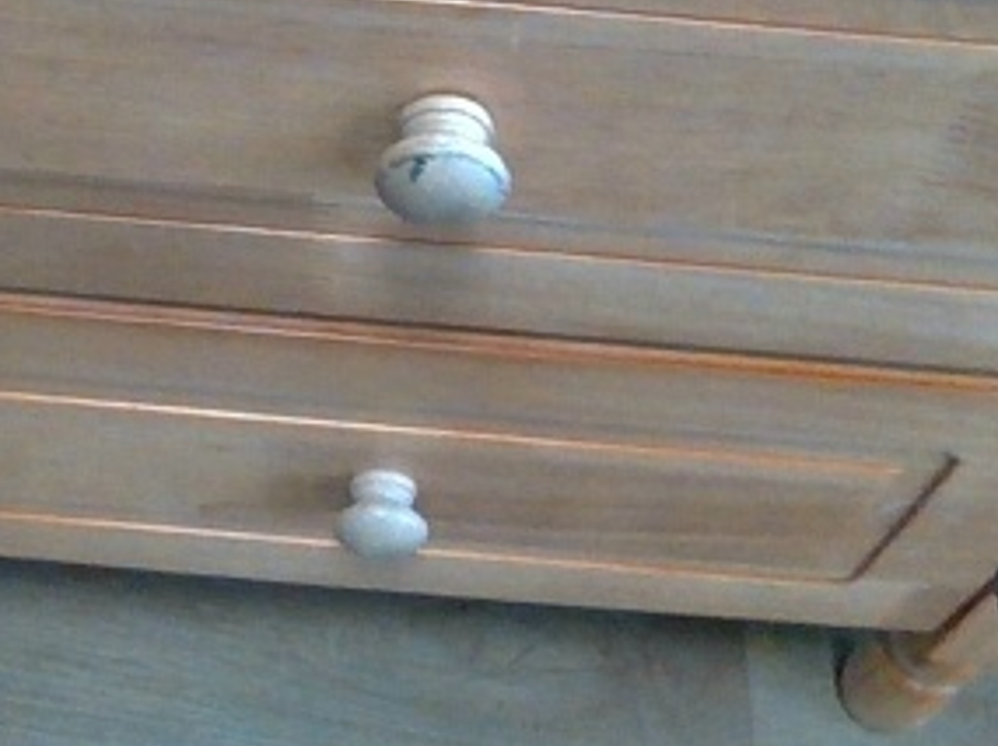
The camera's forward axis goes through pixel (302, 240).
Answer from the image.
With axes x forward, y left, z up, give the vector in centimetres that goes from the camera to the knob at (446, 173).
25.8, -2.6, 1.2
